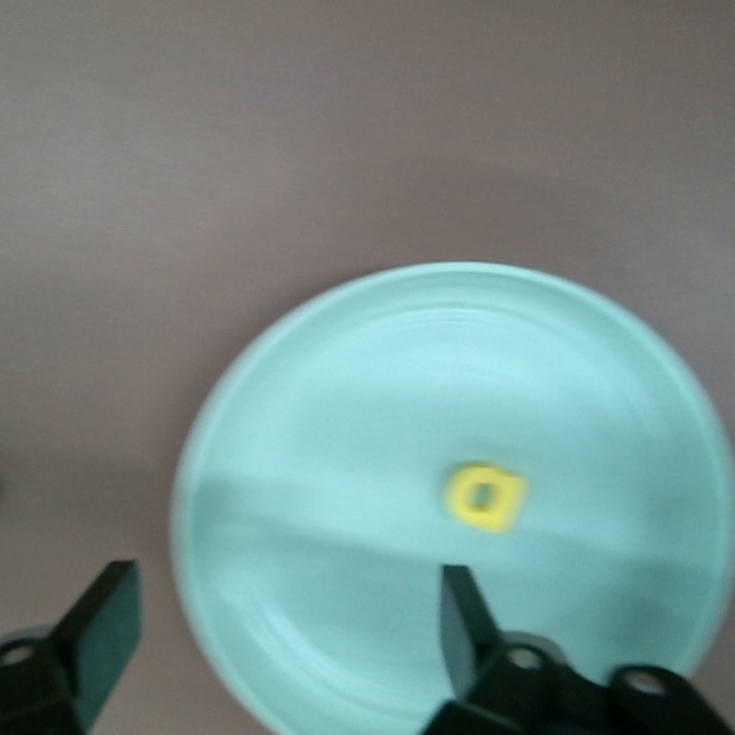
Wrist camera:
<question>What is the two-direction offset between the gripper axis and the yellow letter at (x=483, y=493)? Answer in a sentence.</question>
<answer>The move is 6.8 cm to the right and 0.6 cm up.</answer>
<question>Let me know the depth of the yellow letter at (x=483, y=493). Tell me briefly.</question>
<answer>Close to 22.5 cm.</answer>
